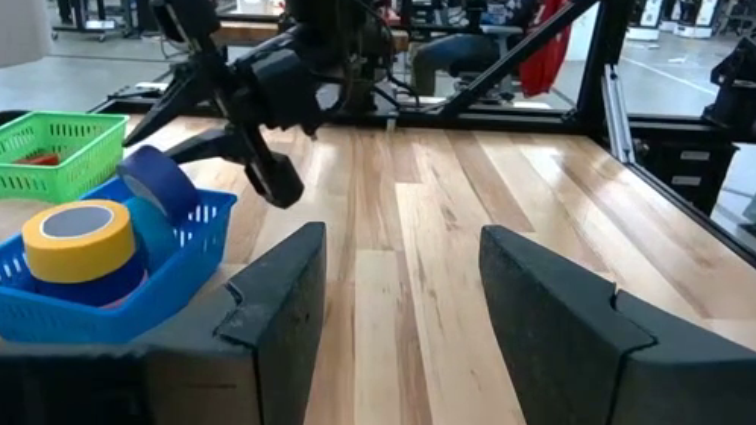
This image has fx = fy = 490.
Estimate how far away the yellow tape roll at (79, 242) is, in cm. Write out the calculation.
Physical size ≈ 5.3 cm
Edge pixels: (71, 202), (86, 281)
Size in the image = √((86 − 71)² + (281 − 202)²) = 80 px
Depth = focal length × physical size / size in the image = 490 × 5.3 / 80 = 32.5 cm
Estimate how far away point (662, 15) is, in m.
4.136
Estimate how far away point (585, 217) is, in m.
0.528
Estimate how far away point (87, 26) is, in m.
4.142
